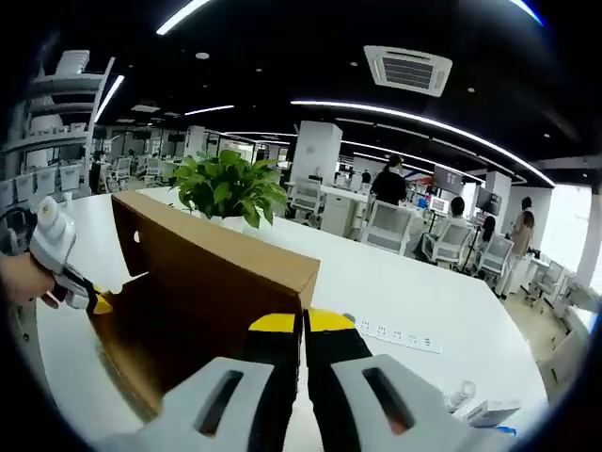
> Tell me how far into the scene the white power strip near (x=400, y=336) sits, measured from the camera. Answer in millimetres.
Its depth is about 358 mm.
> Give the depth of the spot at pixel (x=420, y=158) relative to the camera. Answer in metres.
Somewhere near 5.092 m.
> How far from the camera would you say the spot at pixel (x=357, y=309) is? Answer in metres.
I'd say 0.452 m.
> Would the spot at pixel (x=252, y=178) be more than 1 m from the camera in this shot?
No
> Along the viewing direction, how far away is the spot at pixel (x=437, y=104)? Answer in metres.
2.223 m or so.
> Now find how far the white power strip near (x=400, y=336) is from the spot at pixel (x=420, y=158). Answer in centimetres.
Somewhere around 625.4 cm.
